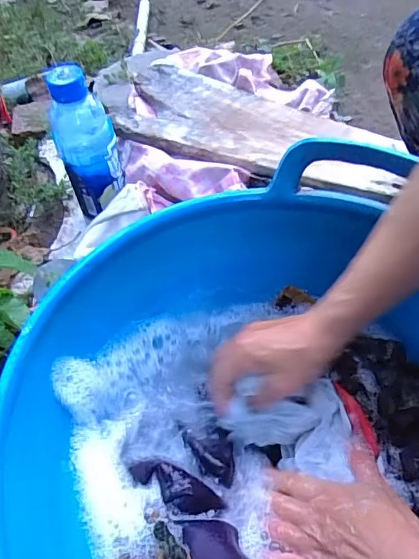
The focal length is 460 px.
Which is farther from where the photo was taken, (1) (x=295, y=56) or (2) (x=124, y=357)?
(1) (x=295, y=56)

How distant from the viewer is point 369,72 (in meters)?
0.958

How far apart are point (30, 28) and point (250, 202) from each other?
941mm

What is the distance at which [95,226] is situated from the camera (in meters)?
0.542

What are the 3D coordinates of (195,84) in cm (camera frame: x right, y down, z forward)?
(-2.1, -28.0, 67.3)

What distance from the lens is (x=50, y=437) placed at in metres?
0.347

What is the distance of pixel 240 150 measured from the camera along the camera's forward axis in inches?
22.91

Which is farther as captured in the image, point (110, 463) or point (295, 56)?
point (295, 56)

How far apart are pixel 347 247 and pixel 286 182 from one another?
3.45 inches

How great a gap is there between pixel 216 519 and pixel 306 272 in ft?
0.768

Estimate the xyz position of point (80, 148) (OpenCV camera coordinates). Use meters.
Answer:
(-0.149, -0.150, 0.535)

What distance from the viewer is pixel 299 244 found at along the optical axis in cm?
43.4

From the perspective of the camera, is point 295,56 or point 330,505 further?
point 295,56

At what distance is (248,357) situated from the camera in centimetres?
37.8

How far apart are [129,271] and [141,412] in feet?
0.424

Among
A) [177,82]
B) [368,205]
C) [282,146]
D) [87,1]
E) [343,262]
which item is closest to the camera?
[368,205]

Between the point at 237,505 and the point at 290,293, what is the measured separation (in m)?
0.202

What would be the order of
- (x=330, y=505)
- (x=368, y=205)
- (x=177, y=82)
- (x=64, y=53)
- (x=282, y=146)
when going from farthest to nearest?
(x=64, y=53) → (x=177, y=82) → (x=282, y=146) → (x=368, y=205) → (x=330, y=505)

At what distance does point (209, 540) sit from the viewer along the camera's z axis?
1.118ft

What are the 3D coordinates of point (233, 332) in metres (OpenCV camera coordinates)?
(0.024, 0.054, 0.464)

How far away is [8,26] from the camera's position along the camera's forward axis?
1.088 metres

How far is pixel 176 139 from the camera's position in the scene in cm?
59.2

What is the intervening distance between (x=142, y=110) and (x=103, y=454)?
47.2 centimetres
